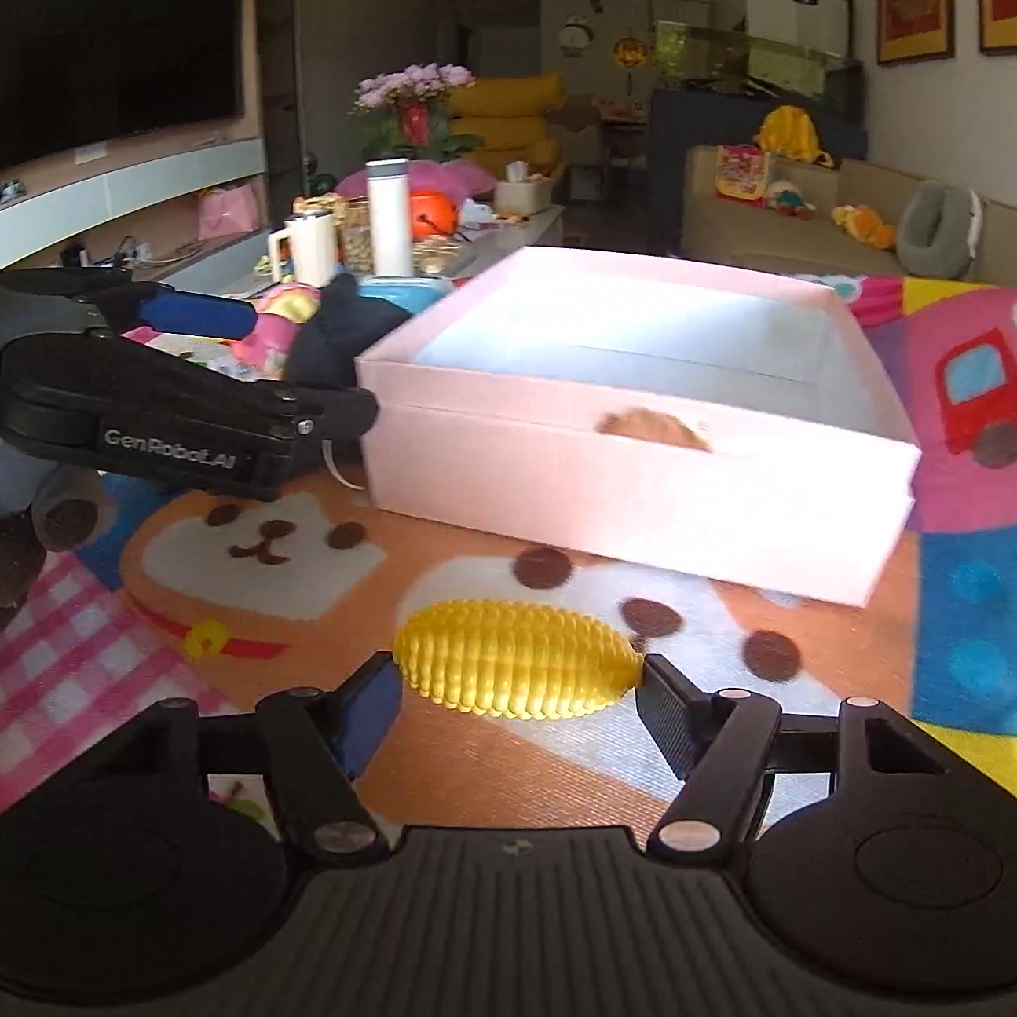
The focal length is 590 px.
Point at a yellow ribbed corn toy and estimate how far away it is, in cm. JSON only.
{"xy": [516, 660], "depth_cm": 12.3}
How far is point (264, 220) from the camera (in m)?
2.524
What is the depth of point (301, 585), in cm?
20.2
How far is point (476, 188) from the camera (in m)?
1.296
